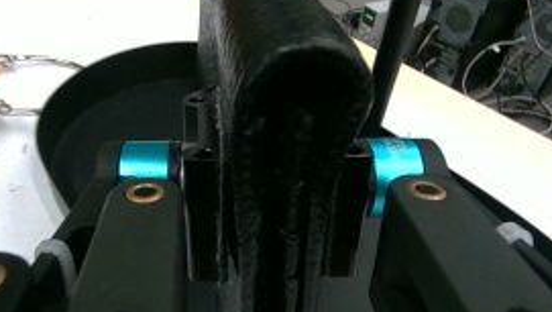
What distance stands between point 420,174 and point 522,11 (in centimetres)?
157.0

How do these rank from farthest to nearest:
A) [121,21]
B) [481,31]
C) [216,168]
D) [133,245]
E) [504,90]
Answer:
[504,90] → [481,31] → [121,21] → [216,168] → [133,245]

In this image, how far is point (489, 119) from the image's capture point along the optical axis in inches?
13.47

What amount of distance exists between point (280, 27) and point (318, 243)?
36 millimetres

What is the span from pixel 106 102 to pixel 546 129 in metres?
1.42

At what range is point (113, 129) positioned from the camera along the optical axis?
263mm

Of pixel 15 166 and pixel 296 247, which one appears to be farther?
pixel 15 166

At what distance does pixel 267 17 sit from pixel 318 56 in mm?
15

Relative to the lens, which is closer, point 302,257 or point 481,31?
point 302,257

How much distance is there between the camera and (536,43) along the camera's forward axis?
139.1 cm

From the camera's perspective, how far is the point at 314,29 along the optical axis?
0.07 m

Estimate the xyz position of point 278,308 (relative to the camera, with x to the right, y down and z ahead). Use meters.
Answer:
(0.000, 0.028, 0.082)

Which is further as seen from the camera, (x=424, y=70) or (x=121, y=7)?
(x=424, y=70)

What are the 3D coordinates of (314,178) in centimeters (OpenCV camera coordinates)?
(0.6, 0.4, 7.1)

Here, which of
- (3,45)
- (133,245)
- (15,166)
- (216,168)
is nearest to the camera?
(133,245)

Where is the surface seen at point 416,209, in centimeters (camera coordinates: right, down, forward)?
(2.2, 0.9, 7.5)

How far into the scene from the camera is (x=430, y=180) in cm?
8.3

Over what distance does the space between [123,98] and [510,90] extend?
4.818 feet

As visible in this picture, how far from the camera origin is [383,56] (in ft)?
0.66

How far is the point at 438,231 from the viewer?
0.07 metres

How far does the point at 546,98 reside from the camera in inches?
60.26

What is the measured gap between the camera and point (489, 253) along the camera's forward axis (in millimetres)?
66
